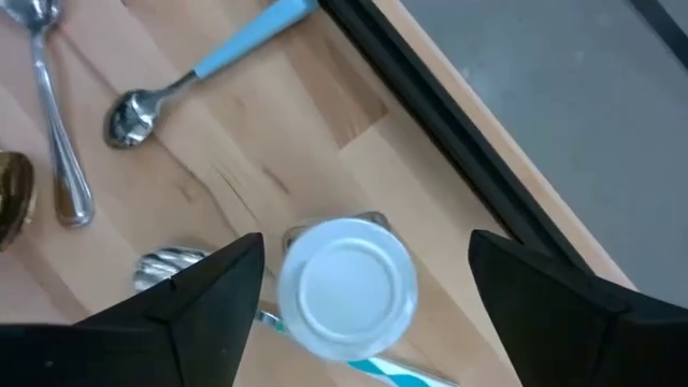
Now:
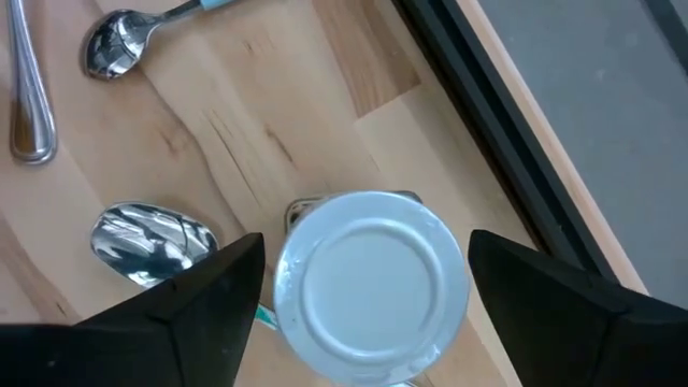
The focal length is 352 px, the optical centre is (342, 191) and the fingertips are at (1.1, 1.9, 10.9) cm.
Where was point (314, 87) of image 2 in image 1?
[299, 128]
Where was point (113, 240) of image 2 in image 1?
[155, 280]
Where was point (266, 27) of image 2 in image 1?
[252, 84]
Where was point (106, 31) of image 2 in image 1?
[123, 107]
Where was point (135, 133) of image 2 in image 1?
[156, 189]
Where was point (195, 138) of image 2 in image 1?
[205, 185]
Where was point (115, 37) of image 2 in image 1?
[130, 111]
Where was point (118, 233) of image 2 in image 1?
[158, 274]
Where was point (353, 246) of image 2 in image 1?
[333, 260]
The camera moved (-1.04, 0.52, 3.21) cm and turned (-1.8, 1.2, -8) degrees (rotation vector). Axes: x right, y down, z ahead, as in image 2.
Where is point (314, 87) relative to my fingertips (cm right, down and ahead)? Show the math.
Same point in image 1: (299, 128)
Lens distortion: small
Corrected for the turn = (299, 128) rotated by (1.8, -1.2, 8) degrees = (301, 110)
Parallax in y = 110 - 87 = 23 px
Pixels from centre = 110 - 191 = -81 px
Depth = (focal length · move down - pixels from centre · move ahead) / parallax = (352 · 0.52 - (-81) · 3.21) / 23 = (183.04 - (-260.01)) / 23 = 443.05 / 23 = 19.3 cm
Right of the camera = (x - centre x) · depth / focal length = (314 - 342) · 19.3 / 352 = -1.5 cm
Down from the camera = (y - centre y) · depth / focal length = (87 - 191) · 19.3 / 352 = -5.7 cm
From the fingertips = (right, down, depth) - fingertips = (-1.5, -5.7, 19.3) - (1.1, 1.9, 10.9) = (-2.6, -7.6, 8.4) cm
Would closing now pinch that exact spot? no
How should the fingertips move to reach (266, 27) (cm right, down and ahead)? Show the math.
Same point in image 1: (252, 84)
Lens distortion: small
Corrected for the turn = (252, 84) rotated by (1.8, -1.2, 8) degrees = (260, 59)
Parallax in y = 59 - 27 = 32 px
Pixels from centre = 59 - 191 = -132 px
Depth = (focal length · move down - pixels from centre · move ahead) / parallax = (352 · 0.52 - (-132) · 3.21) / 32 = (183.04 - (-423.72)) / 32 = 606.76 / 32 = 19.0 cm
Right of the camera = (x - centre x) · depth / focal length = (266 - 342) · 19.0 / 352 = -4.1 cm
Down from the camera = (y - centre y) · depth / focal length = (27 - 191) · 19.0 / 352 = -8.9 cm
From the fingertips = (right, down, depth) - fingertips = (-4.1, -8.9, 19.0) - (1.1, 1.9, 10.9) = (-5.2, -10.8, 8.1) cm
Would closing now pinch that exact spot? no
